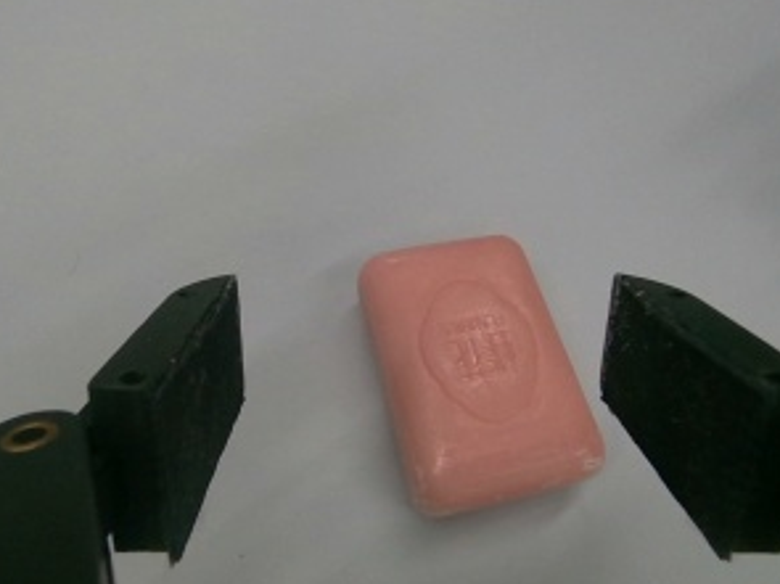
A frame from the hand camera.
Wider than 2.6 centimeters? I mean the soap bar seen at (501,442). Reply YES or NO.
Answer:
YES
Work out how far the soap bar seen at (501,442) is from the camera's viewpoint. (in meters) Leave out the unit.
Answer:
0.148
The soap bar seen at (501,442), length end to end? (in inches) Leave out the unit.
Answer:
2.9
